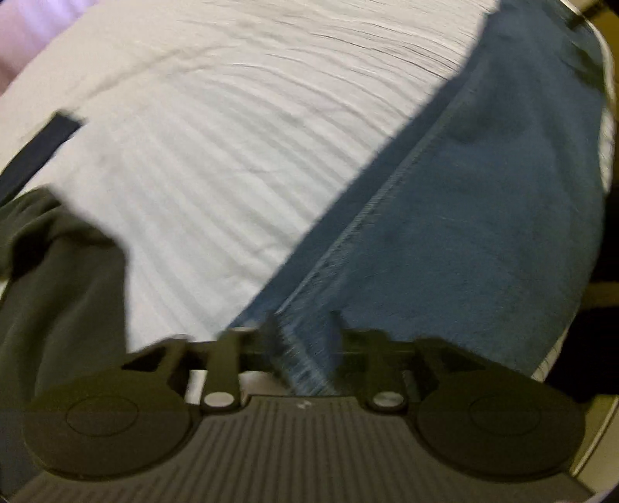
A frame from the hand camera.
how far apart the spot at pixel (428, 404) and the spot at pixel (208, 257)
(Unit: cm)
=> 17.5 cm.
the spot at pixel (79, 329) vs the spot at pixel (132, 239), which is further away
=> The spot at pixel (132, 239).
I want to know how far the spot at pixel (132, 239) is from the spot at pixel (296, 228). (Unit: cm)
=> 14.0 cm.
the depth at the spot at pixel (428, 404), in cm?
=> 5.6 cm.
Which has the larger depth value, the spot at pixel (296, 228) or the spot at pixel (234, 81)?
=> The spot at pixel (234, 81).
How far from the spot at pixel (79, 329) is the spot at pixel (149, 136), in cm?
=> 19.8 cm.
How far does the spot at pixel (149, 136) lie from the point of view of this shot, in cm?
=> 24.3 cm.
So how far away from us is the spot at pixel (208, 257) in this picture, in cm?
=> 19.6 cm.
